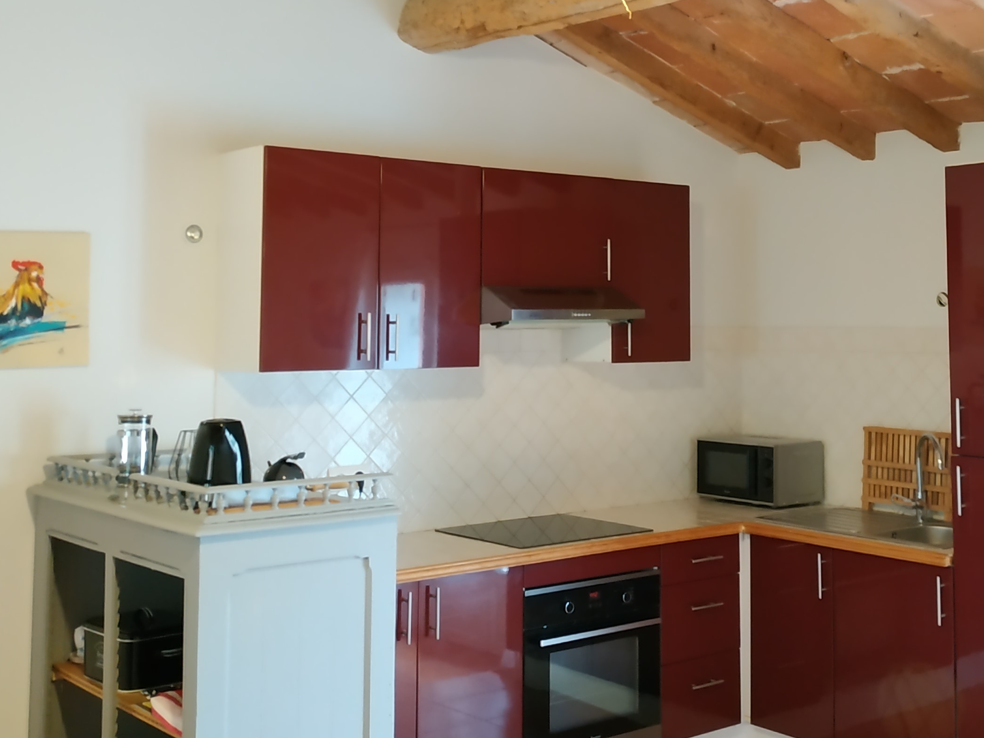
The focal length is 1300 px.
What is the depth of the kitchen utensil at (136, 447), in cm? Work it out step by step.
Edge pixels: (138, 411), (135, 473)
True span ≈ 18.1 cm
Apparent span = √((138 - 135)² + (473 - 411)²) = 62 px
Distance = focal length · true span / apparent span = 1300 · 18.1 / 62 = 379.5 cm
